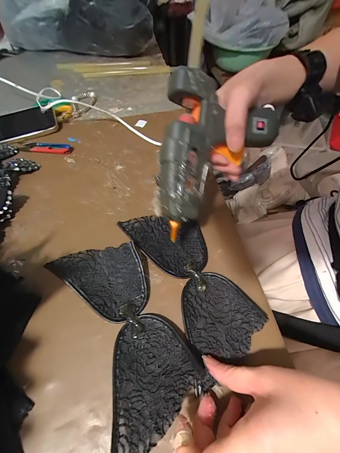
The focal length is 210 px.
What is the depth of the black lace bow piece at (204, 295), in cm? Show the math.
Edge pixels: (142, 216), (246, 354)
Actual size parallel to the image plane: about 21.0 cm
Size in the image = sqrt((246 - 142)^2 + (354 - 216)^2) = 173 px
Distance from the camera = focal length * actual size / size in the image = 210 * 21.0 / 173 = 25.5 cm
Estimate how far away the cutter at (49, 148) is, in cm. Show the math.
Edge pixels: (17, 147), (73, 149)
Actual size parallel to the image plane: about 10.9 cm
Size in the image = sqrt((73 - 17)^2 + (149 - 147)^2) = 56 px
Distance from the camera = focal length * actual size / size in the image = 210 * 10.9 / 56 = 40.9 cm
